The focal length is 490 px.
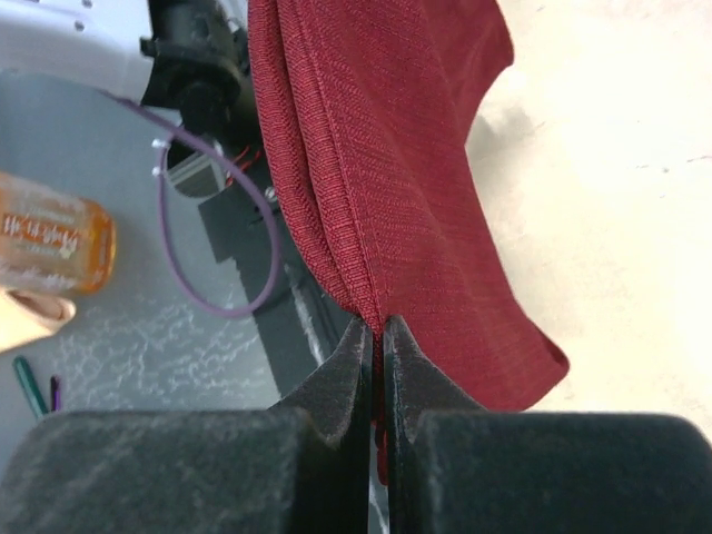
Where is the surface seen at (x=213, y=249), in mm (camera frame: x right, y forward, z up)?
(-138, 478, 17)

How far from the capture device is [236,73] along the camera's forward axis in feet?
1.234

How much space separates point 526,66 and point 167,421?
43.9 centimetres

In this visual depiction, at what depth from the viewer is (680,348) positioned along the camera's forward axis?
1.083ft

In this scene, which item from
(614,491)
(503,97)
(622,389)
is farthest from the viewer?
(503,97)

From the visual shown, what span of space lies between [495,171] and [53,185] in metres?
0.492

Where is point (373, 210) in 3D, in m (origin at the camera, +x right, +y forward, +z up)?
(0.006, 0.150, 0.017)

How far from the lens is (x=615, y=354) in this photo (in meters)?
0.345

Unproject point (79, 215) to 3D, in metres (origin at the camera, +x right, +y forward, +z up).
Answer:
(-0.264, 0.475, 0.049)

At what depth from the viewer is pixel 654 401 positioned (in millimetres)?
331

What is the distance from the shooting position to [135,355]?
0.491 metres

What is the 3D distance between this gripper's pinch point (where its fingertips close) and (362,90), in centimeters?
7.6

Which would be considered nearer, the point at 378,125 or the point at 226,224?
the point at 378,125

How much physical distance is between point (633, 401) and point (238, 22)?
0.495 metres

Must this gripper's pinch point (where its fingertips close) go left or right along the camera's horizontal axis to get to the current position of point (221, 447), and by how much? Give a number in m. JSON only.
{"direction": "left", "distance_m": 0.016}

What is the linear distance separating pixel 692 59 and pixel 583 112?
8.7 centimetres

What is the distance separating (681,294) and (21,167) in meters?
0.696

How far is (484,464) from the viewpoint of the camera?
31mm

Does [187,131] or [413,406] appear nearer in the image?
[413,406]

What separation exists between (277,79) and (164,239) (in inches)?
15.10

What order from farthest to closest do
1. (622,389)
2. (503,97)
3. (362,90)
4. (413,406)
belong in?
(503,97) → (622,389) → (362,90) → (413,406)

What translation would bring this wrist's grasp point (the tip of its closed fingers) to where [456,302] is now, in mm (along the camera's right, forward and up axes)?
(31, 31, 4)

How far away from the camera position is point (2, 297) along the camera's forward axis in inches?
20.59

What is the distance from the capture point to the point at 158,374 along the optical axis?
47.7 cm

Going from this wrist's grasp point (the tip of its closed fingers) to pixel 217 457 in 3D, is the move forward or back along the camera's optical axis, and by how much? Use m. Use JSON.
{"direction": "back", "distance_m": 0.117}

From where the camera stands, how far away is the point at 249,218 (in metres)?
0.465

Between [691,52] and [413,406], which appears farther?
[691,52]
